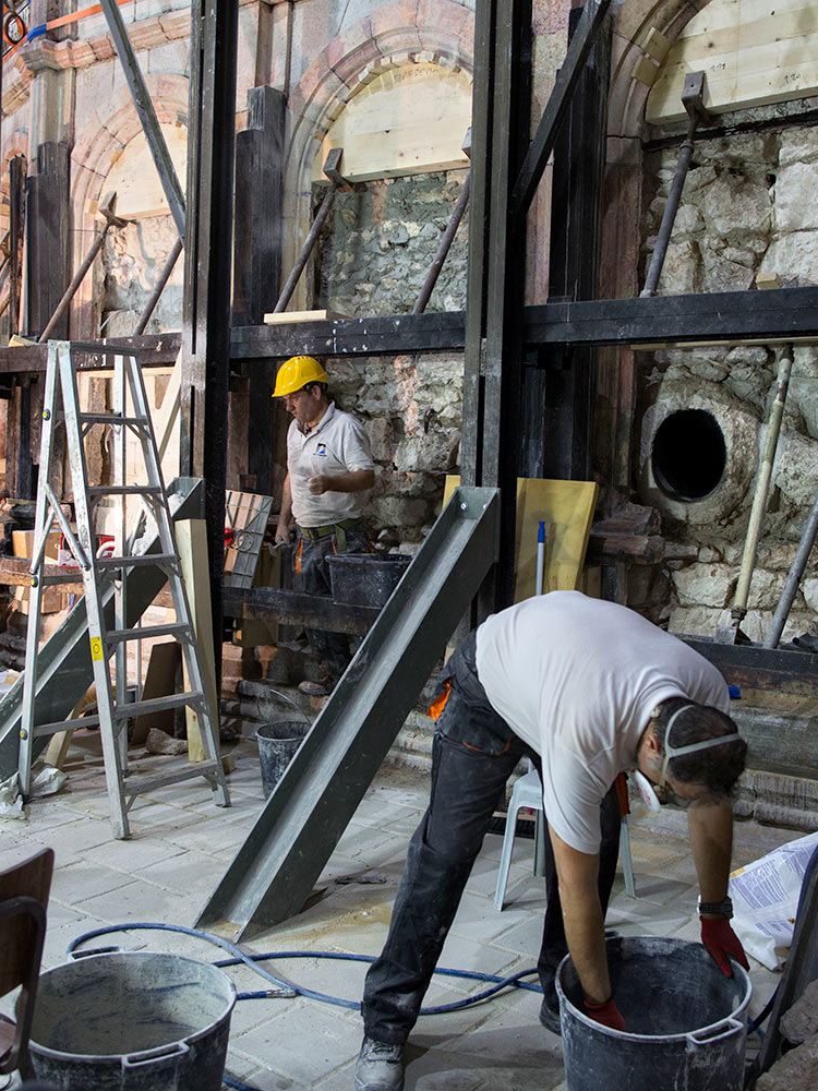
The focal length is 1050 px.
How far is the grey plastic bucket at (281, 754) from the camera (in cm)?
516.4
